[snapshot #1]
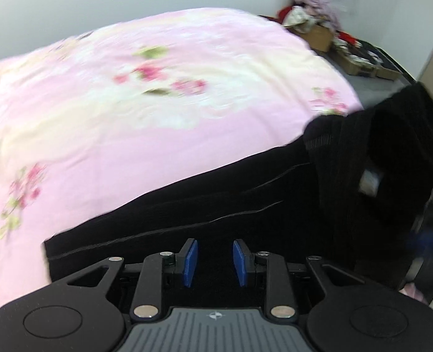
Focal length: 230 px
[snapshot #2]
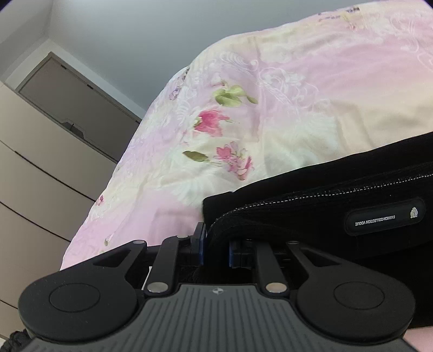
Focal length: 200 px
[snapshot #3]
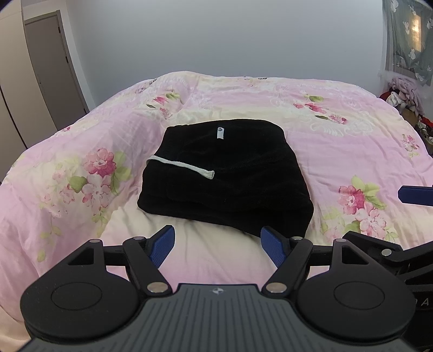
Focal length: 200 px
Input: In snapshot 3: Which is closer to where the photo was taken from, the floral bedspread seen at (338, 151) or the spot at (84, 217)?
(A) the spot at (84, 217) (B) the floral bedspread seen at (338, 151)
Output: A
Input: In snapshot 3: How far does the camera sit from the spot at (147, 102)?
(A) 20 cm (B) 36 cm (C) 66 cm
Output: C
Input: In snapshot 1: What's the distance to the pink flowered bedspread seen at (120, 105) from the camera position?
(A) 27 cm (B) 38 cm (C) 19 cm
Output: B
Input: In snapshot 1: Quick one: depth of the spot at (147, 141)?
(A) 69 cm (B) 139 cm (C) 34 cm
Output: C
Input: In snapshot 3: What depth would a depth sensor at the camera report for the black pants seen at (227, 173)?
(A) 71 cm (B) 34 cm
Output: B
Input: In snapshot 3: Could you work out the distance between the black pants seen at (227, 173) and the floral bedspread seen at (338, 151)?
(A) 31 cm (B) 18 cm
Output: A
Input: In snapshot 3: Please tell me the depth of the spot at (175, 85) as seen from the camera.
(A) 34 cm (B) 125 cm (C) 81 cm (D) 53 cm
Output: C
